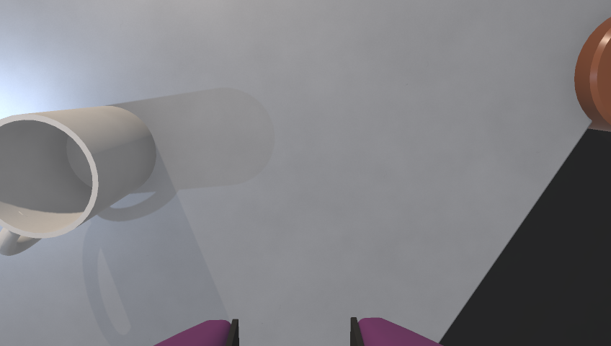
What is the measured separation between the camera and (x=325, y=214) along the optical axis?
0.33 metres

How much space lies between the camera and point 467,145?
1.062ft

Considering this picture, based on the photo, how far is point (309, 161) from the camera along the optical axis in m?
0.32

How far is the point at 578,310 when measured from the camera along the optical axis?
4.051ft

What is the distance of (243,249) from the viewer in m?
0.34

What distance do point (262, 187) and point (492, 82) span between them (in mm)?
186

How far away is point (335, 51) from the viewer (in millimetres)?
309

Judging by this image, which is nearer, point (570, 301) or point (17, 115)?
point (17, 115)

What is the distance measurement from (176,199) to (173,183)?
0.041 feet

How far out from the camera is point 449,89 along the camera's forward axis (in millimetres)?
315

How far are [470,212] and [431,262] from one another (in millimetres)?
50

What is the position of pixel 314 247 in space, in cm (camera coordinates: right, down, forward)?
(0.7, 5.8, 33.7)

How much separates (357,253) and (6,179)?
0.24 meters

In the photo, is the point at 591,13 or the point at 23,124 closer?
the point at 23,124

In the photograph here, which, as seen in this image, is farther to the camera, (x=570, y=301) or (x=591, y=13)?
(x=570, y=301)

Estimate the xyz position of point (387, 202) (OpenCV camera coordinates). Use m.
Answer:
(0.063, 0.023, 0.331)

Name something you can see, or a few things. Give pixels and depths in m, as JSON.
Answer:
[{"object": "mug", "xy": [62, 170], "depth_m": 0.306}]

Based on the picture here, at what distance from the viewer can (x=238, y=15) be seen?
0.994ft
